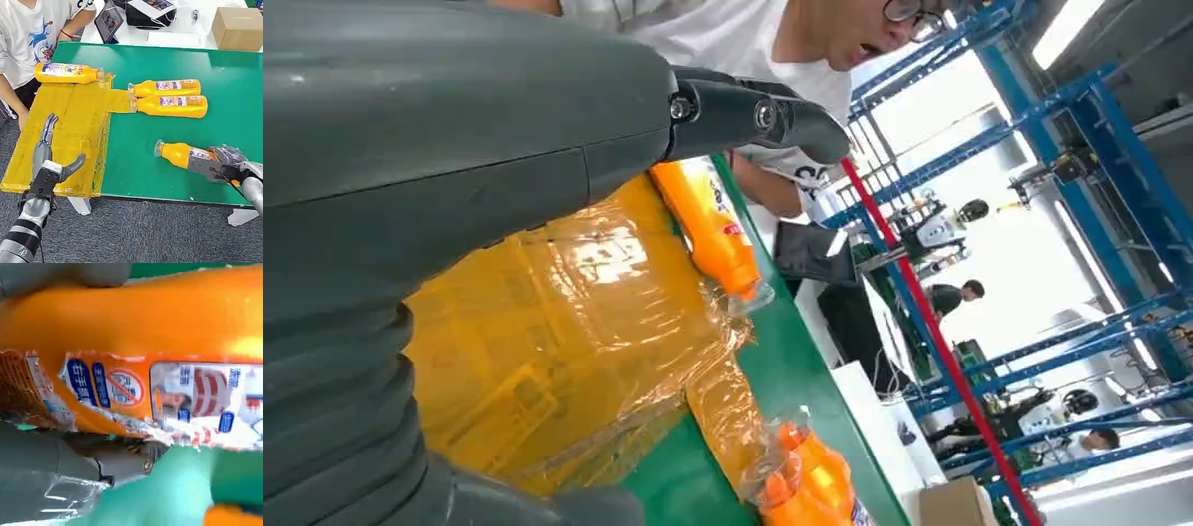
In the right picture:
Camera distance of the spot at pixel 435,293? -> ~10.5 in
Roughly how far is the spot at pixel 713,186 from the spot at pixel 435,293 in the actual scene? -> ~13.3 in
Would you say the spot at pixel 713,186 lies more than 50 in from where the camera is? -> no
